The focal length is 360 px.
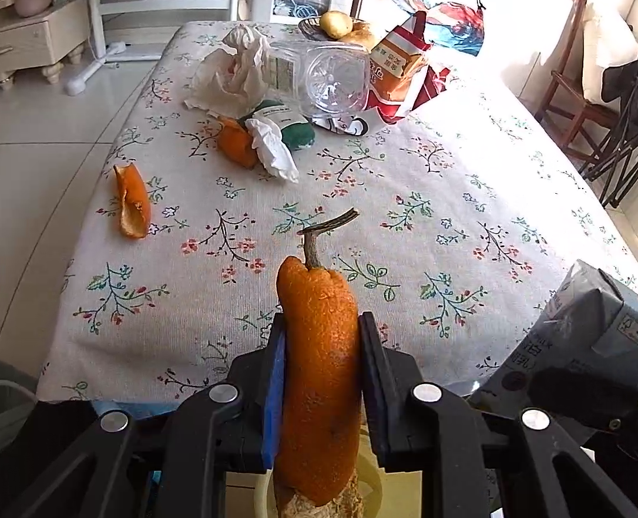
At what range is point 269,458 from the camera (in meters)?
0.070

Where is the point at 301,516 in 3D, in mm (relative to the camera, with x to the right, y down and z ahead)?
(-5, 73, 83)

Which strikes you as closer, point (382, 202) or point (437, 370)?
point (437, 370)

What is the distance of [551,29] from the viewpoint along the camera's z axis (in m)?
1.036

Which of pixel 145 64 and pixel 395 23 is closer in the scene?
pixel 395 23

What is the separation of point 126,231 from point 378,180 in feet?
0.624

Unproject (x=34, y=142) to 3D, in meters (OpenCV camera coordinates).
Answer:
(-0.910, -0.350, 0.844)

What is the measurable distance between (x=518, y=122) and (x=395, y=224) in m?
0.295

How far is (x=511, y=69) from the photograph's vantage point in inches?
47.84

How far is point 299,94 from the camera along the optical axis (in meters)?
0.236

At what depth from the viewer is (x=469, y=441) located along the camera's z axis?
0.063 m

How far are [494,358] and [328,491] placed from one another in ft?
0.590

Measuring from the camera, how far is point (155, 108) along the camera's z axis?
29.4 centimetres

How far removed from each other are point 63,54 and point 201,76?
1314 mm

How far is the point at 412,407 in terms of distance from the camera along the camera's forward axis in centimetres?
7.7

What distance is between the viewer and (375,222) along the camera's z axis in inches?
9.95

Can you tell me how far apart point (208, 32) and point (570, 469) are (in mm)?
549

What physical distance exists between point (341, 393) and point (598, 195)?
1496mm

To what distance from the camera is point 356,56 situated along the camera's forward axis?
0.233m

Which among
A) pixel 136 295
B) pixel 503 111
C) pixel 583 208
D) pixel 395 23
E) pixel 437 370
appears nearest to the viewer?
pixel 136 295

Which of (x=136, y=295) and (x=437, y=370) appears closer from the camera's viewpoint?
(x=136, y=295)

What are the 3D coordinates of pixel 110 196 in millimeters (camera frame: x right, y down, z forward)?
(-148, -42, 224)

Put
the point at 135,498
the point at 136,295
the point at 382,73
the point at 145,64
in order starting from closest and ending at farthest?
the point at 135,498 < the point at 136,295 < the point at 382,73 < the point at 145,64
